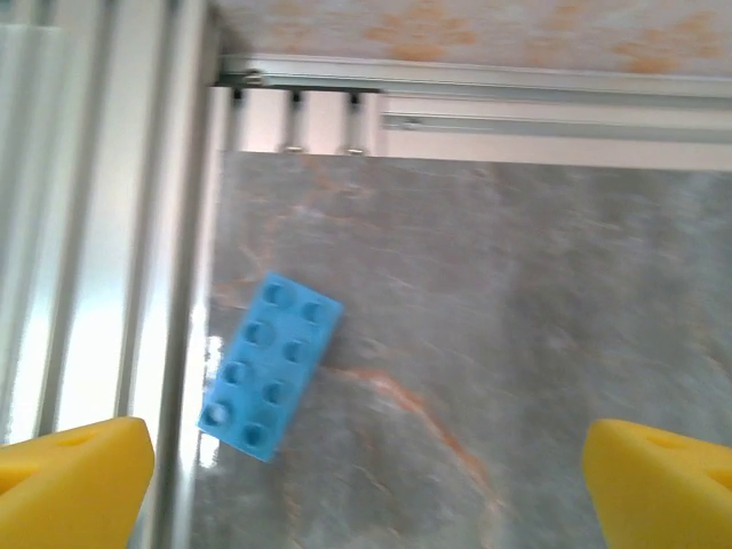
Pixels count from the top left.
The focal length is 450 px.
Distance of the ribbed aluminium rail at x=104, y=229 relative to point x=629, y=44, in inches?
11.2
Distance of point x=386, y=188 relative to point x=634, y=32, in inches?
6.5
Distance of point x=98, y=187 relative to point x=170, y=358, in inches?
3.2
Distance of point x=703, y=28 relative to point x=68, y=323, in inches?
13.4
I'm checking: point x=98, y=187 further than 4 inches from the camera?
yes
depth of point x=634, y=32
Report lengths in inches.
9.3
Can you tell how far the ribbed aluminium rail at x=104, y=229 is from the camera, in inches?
7.6
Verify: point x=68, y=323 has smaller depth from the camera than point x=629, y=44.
yes
